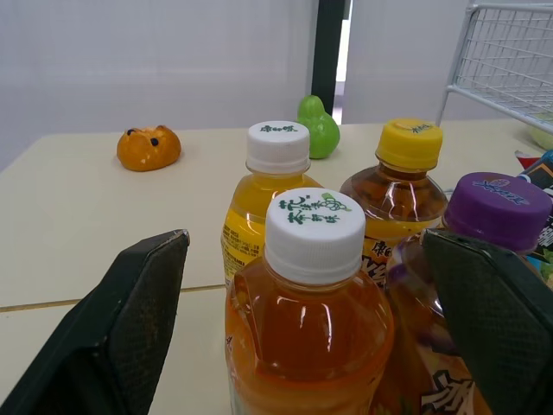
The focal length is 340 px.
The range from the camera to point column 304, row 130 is 15.6 cm.
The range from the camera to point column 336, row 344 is 9.7 cm.
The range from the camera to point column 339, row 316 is 10.0 cm.
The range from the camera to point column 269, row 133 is 15.3 cm.
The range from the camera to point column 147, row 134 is 45.5 cm.
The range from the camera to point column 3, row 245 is 31.9 cm.
